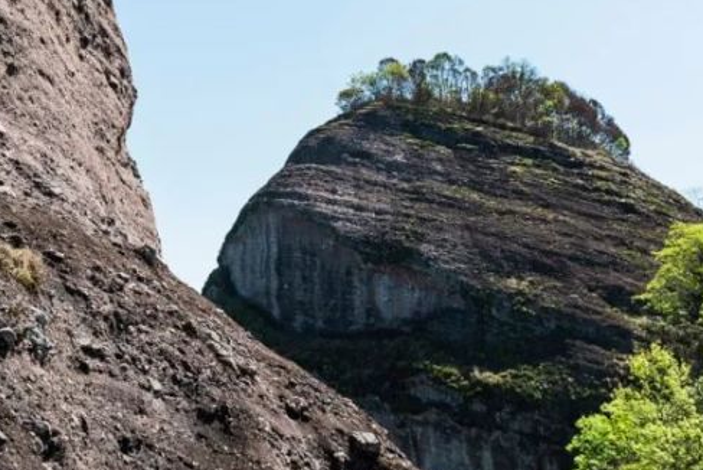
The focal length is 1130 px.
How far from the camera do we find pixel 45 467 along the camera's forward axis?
13667 mm

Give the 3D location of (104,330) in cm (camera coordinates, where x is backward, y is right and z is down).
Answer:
(-1726, -379, 148)

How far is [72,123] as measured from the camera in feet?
79.6

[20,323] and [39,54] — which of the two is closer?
[20,323]

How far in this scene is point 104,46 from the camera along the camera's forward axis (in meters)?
29.8

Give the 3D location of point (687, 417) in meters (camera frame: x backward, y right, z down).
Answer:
(-52.10, 14.55, 7.87)

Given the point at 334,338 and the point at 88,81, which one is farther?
the point at 334,338

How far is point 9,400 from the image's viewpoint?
14163 millimetres

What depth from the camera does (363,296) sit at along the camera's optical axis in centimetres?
8017

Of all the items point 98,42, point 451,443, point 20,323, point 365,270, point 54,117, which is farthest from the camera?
point 365,270

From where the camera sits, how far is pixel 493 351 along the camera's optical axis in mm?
74008

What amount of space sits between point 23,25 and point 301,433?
1184 cm

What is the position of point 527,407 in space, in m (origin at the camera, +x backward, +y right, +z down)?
(-68.48, 10.15, 9.95)

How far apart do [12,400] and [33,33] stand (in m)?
12.9

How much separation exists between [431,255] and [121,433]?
213ft

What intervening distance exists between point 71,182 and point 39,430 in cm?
882

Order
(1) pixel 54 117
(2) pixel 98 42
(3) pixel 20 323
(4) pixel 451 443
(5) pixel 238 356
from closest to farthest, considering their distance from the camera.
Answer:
1. (3) pixel 20 323
2. (5) pixel 238 356
3. (1) pixel 54 117
4. (2) pixel 98 42
5. (4) pixel 451 443

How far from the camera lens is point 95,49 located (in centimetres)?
2915

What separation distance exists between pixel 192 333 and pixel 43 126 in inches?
269

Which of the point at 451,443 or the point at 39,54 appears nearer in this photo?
the point at 39,54

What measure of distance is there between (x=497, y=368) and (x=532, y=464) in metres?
7.22

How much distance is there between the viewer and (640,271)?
81.1 metres

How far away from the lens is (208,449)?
16287mm
